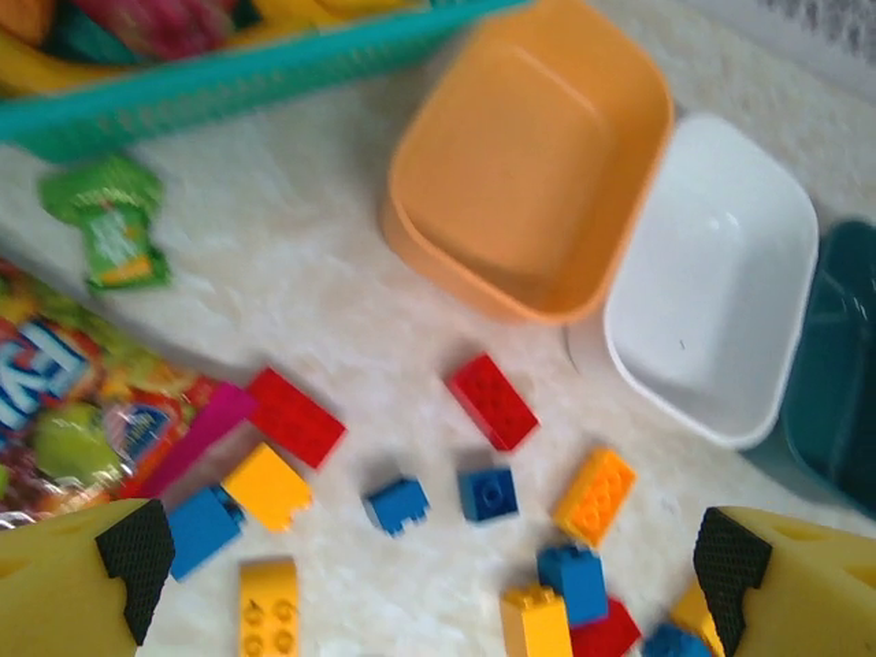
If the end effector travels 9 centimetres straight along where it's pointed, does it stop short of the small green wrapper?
yes
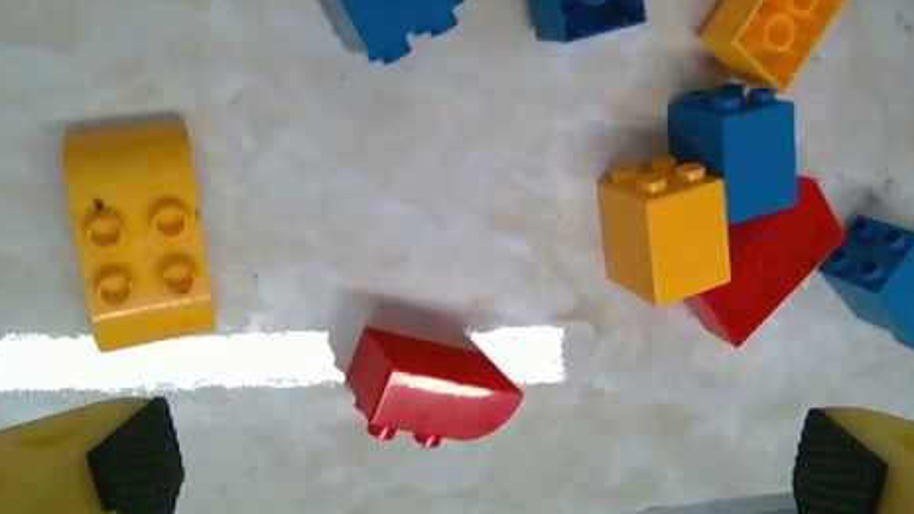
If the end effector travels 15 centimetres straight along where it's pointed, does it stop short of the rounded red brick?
no
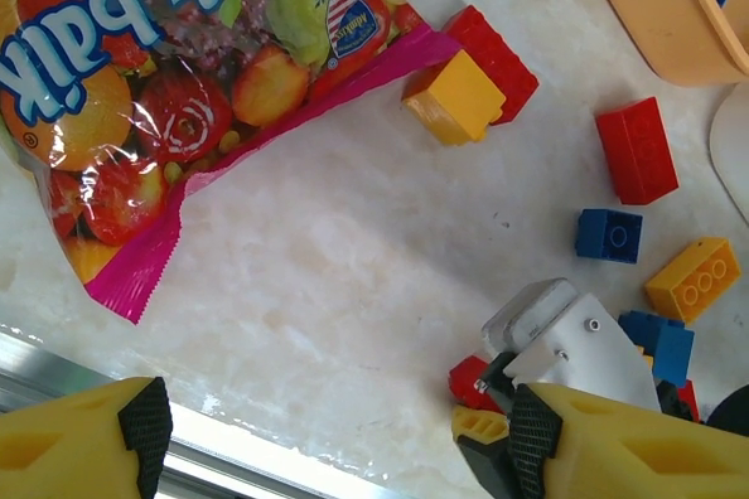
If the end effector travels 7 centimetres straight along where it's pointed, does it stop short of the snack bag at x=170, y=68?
yes
